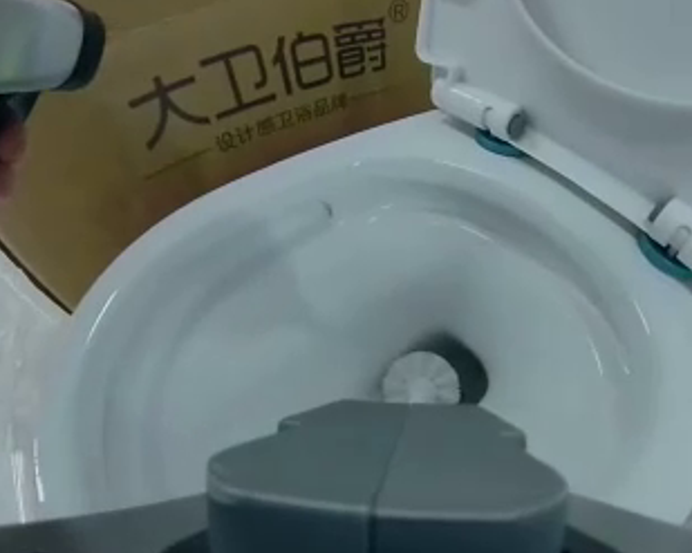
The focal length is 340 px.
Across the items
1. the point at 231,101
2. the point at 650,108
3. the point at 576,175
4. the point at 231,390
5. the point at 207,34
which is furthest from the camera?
the point at 231,101

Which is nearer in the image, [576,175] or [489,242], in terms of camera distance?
[576,175]

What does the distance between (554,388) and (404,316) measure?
6.51 inches

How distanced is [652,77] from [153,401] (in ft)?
1.255

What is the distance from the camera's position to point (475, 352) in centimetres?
32.6

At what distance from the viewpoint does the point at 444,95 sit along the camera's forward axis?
277mm

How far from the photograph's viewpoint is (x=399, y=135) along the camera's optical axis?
302mm

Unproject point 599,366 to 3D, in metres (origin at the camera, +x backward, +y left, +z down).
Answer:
(-0.191, -0.178, 0.062)

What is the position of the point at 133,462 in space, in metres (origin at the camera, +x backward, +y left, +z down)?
(-0.181, 0.137, 0.111)

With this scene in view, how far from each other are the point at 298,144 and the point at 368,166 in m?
0.232

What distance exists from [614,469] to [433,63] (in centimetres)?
32.8

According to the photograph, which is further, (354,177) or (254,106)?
(254,106)

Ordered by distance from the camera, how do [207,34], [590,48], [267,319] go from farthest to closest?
1. [207,34]
2. [267,319]
3. [590,48]

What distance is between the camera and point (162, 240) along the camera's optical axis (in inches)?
9.92

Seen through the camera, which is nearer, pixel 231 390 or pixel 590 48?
pixel 590 48

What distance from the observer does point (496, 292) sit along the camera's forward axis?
29.0cm

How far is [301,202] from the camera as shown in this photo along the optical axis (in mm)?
290

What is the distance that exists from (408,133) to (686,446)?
1.035 feet

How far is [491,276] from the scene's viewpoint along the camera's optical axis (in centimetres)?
29.0

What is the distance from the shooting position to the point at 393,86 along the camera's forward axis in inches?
19.04

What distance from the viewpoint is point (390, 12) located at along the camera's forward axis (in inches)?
16.05

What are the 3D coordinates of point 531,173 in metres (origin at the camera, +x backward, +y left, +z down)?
(-0.239, -0.145, -0.086)

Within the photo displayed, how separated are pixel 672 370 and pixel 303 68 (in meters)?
0.490
